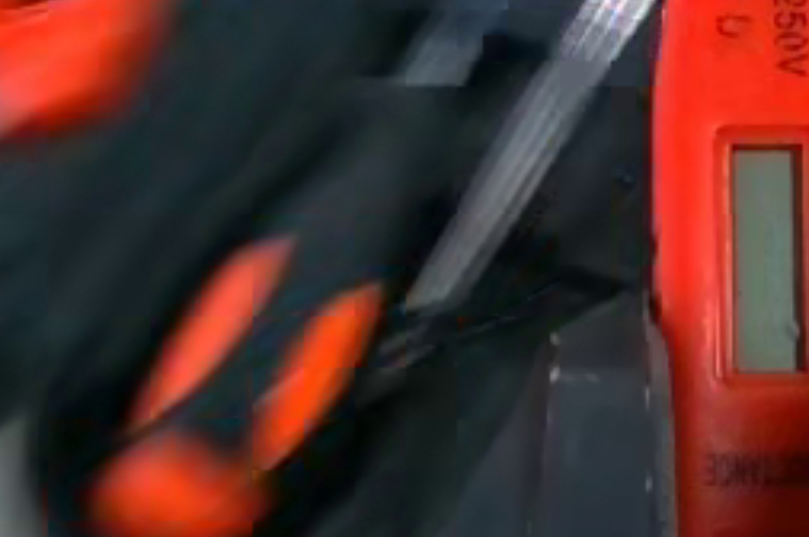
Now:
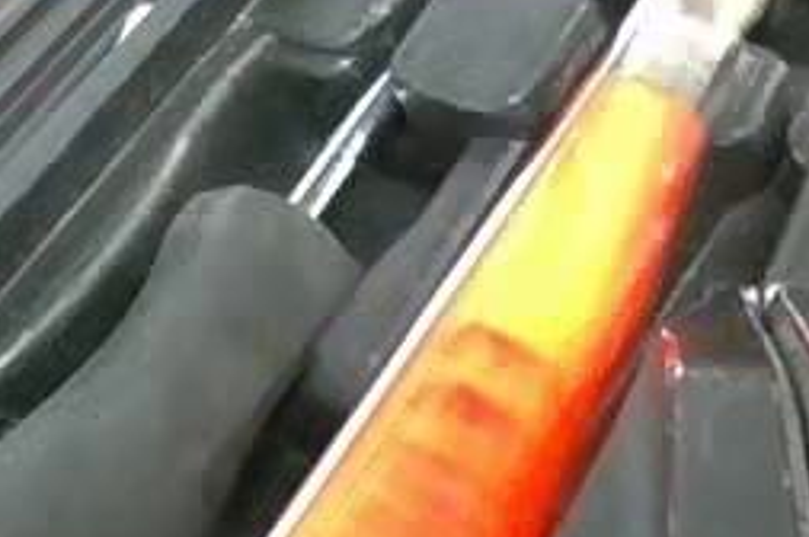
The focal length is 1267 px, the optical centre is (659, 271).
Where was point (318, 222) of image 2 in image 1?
[442, 101]
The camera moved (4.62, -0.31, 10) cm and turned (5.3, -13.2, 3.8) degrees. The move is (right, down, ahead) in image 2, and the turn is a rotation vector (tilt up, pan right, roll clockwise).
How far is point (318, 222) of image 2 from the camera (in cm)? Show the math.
Same point in image 1: (442, 101)
Lens distortion: small
With the camera's turn undone = (442, 101) rotated by (-5.3, 13.2, -3.8) degrees = (730, 226)
Parallax in x = 730 - 318 = 412 px
Pixels from centre = 730 - 659 = 71 px
Depth = (focal length × move right - pixels from centre × move ahead) / parallax = (1267 × 4.62 - 71 × 10) / 412 = (5853.54 - 710) / 412 = 5143.54 / 412 = 12.5 cm
